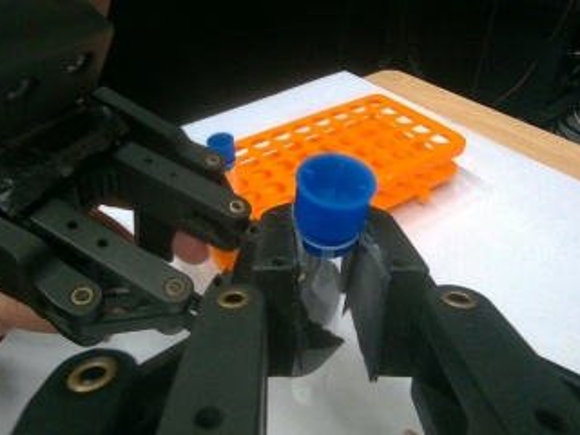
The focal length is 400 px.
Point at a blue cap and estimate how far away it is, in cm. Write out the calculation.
Pixel: (334, 176)
Edges: (294, 203), (368, 208)
Size in the image = sqrt((368 - 294)^2 + (208 - 203)^2) = 74 px
True size ≈ 1.3 cm
Distance = focal length * true size / size in the image = 400 * 1.3 / 74 = 7.0 cm
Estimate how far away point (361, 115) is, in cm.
39.1
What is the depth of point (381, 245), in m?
0.080
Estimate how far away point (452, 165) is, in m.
0.361
